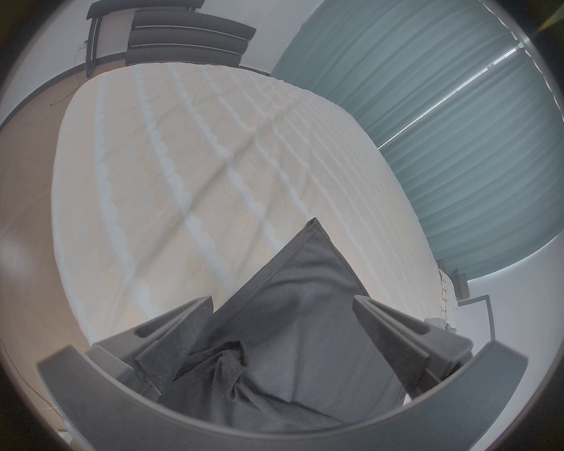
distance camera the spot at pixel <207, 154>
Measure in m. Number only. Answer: 0.184
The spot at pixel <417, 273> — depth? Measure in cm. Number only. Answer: 48.6
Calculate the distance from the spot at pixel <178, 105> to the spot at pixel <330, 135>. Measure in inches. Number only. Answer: 17.5
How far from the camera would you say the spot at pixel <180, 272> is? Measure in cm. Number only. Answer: 12.5
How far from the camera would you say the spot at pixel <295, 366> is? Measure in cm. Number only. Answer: 13.7
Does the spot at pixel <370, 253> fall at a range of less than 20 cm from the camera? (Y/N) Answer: N
